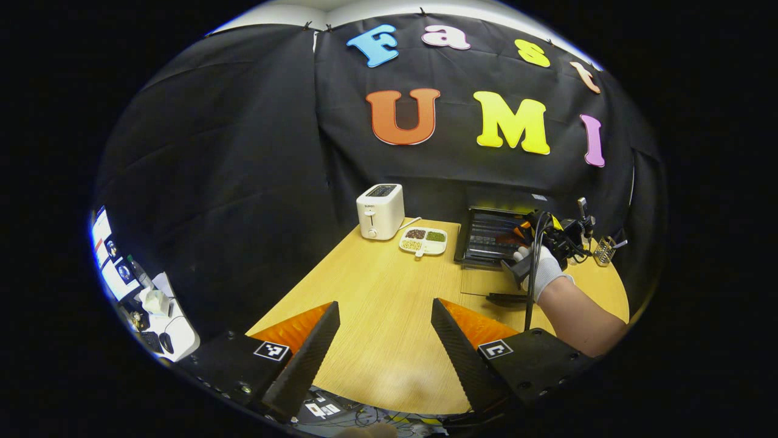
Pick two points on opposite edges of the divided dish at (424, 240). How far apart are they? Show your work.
Physical span: about 14.9 cm
Edges: (400, 239), (446, 245)
Span in the image = sqrt((446 - 400)^2 + (245 - 239)^2) = 46 px
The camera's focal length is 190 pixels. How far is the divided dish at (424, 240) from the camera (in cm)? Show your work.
Distance = focal length * physical span / span in the image = 190 * 14.9 / 46 = 61.5 cm
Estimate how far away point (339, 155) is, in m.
0.80
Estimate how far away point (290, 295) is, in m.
0.41
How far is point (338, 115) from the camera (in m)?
0.67
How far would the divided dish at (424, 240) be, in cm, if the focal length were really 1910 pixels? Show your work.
Distance = focal length * physical span / span in the image = 1910 * 14.9 / 46 = 618.7 cm
